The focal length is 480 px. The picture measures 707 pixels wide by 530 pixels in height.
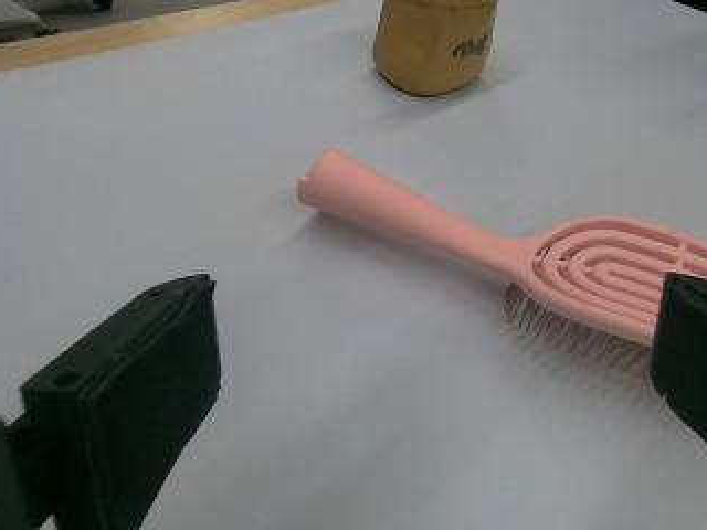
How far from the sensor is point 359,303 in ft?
0.690

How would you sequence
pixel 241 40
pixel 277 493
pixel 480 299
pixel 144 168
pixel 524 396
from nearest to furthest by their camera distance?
pixel 277 493 → pixel 524 396 → pixel 480 299 → pixel 144 168 → pixel 241 40

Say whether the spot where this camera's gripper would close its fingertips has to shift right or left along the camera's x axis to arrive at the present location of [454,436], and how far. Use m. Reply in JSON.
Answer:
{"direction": "right", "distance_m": 0.019}

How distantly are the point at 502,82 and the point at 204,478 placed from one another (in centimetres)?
33.0

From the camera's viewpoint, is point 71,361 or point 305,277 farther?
point 305,277

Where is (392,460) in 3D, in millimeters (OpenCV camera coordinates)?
(14, 68, 165)

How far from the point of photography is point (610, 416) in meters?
0.177

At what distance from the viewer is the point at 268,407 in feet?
0.579

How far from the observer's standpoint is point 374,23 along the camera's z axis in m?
0.417

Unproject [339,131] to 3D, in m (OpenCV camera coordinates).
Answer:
(-0.008, -0.083, 0.300)

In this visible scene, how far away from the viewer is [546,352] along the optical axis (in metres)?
0.196

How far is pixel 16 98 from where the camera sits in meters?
0.308

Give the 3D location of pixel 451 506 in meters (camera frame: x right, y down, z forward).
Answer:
(0.032, 0.079, 0.155)

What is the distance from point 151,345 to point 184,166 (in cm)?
21.8

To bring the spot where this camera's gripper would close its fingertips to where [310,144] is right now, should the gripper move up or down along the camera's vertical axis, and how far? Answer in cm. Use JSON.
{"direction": "up", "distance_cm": 7.9}

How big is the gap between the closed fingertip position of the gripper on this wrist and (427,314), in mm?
97

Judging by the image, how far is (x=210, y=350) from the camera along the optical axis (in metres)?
0.088

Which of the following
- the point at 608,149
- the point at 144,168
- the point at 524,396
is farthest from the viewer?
the point at 608,149

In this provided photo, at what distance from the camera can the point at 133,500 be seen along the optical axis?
0.219ft

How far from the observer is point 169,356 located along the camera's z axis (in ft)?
0.246

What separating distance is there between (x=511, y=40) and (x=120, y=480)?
0.447 metres

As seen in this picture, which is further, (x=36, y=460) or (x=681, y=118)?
(x=681, y=118)

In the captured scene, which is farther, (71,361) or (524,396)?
(524,396)

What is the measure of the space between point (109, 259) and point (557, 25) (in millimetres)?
436

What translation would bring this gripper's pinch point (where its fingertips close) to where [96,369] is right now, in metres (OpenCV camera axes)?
(-0.050, 0.006, -0.050)

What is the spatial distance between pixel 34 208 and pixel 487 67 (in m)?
0.319
